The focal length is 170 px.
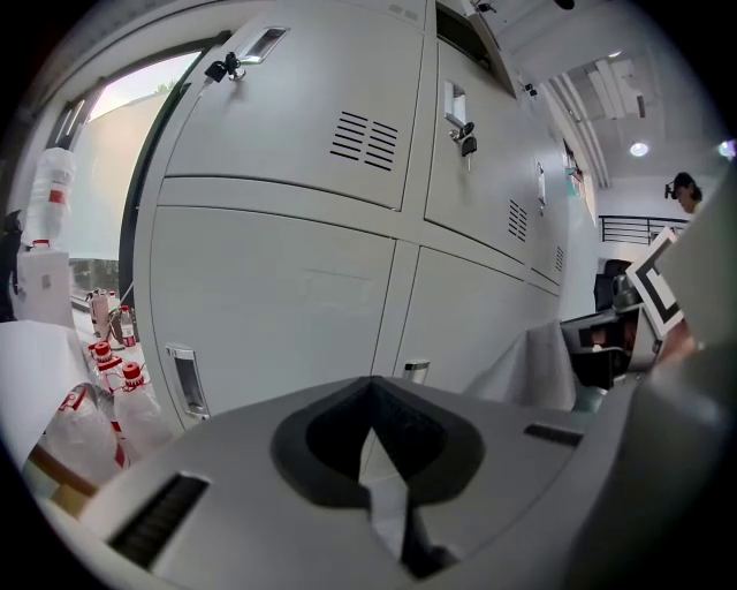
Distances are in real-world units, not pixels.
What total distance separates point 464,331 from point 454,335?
0.02 meters

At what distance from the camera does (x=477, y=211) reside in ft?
0.69

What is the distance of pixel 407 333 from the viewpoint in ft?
0.68

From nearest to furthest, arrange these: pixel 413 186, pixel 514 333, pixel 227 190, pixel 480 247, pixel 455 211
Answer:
pixel 227 190 < pixel 413 186 < pixel 455 211 < pixel 480 247 < pixel 514 333

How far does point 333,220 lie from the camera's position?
0.511 feet

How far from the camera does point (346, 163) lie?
0.15 meters

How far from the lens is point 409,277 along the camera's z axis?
19.3 centimetres

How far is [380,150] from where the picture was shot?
15.5 cm

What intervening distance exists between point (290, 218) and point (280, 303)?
0.08 meters

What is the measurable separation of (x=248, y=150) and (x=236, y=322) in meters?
0.17

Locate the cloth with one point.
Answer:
[536,370]

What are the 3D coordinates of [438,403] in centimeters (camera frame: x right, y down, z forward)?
(3.2, 5.1, 7.1)

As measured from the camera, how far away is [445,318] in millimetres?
222

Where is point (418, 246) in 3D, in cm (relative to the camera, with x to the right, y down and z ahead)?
(5.5, -5.5, 18.9)

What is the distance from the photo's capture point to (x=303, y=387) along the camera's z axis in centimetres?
17.6

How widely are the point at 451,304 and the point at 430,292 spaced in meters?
0.04

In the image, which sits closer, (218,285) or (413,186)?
(218,285)

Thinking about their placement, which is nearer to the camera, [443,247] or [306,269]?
[306,269]
